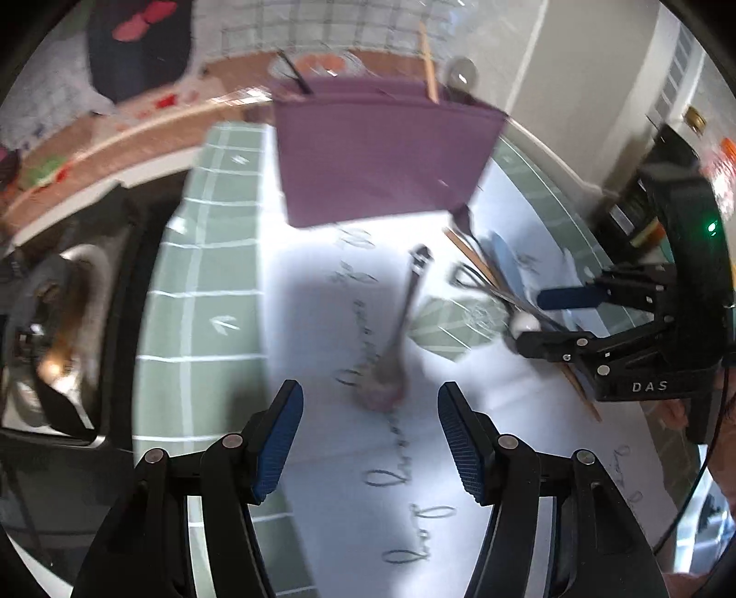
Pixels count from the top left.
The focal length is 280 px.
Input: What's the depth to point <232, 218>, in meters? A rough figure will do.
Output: 0.21 meters
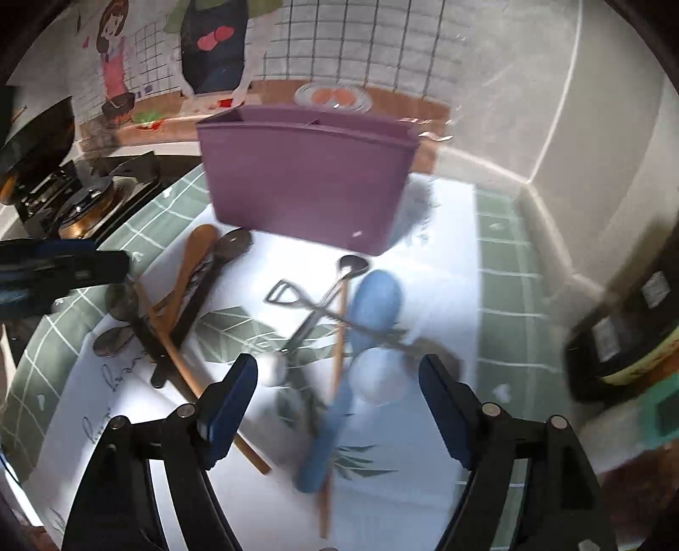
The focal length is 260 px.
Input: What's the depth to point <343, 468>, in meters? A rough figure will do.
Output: 0.12 meters
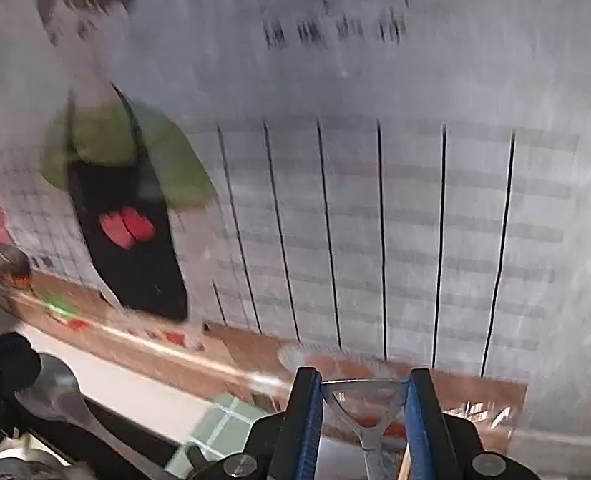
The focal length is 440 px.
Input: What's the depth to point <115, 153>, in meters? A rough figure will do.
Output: 0.38 meters
